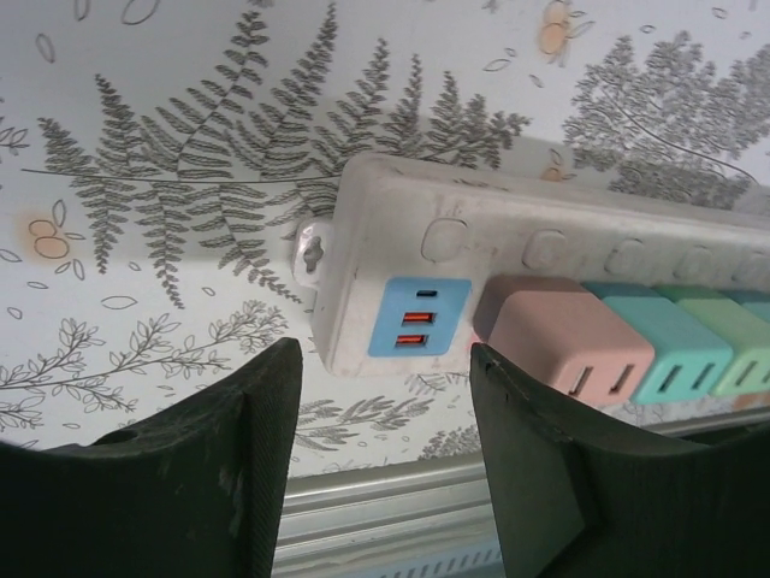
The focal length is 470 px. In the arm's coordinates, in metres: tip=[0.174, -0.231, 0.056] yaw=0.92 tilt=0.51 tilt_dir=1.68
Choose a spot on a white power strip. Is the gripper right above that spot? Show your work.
White power strip: pixel (410, 217)
Where the gripper would land: (369, 326)
Offset right in the picture: about 0.013 m
Offset up in the picture: about 0.039 m
Picture right, in the arm's axes = (cos(yaw), sin(yaw)) = (cos(0.92), sin(0.92)) = (0.606, 0.796)
Picture up, in the arm's axes = (-sin(yaw), cos(yaw)) = (-0.796, 0.606)
Move = offset right * picture right + offset up * picture up = 0.013 * (0.606, 0.796) + 0.039 * (-0.796, 0.606) = (-0.023, 0.034) m
Goal = tip + move = (0.174, -0.231) + (-0.023, 0.034) = (0.151, -0.197) m
Distance to move = sqrt((-0.023)^2 + 0.034^2) = 0.041 m
Lined up (within 0.02 m)? 0.041 >= 0.02, so no
